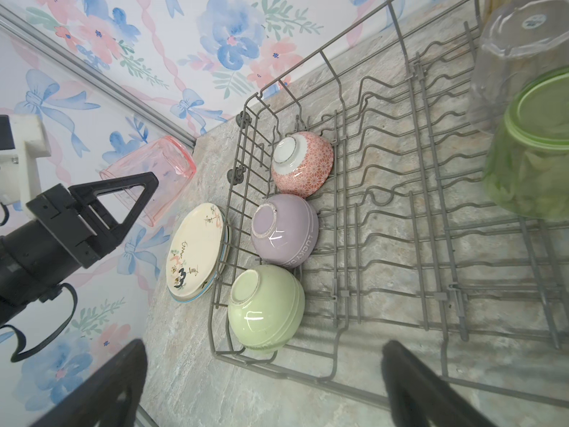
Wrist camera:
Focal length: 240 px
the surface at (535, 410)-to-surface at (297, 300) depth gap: 11 cm
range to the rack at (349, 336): 31 cm
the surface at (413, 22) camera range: 41 cm
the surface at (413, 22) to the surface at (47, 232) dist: 56 cm
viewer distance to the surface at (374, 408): 27 cm
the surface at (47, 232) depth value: 19 cm
